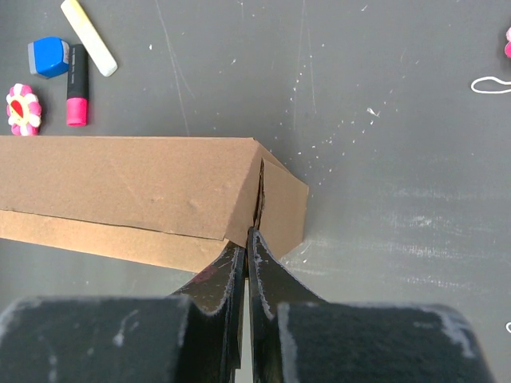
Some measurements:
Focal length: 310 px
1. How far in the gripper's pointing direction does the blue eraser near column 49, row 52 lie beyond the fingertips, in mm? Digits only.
318
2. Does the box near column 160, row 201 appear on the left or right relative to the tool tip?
left
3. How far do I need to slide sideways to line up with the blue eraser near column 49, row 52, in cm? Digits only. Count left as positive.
26.2
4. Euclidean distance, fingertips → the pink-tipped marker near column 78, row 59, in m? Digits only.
0.385
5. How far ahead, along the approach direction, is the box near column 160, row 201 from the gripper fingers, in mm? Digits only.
14
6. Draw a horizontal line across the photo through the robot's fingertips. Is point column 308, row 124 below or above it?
above
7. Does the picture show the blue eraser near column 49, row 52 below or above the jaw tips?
above
